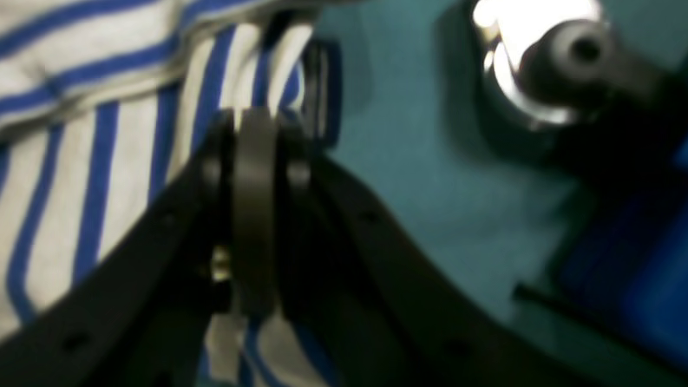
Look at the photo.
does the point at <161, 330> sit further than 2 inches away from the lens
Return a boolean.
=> True
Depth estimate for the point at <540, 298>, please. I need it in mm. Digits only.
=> 154
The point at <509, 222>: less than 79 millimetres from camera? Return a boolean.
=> False
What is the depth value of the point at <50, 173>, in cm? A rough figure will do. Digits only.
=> 13
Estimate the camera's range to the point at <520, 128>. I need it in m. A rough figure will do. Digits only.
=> 0.15
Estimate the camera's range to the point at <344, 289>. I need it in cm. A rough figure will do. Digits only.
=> 8
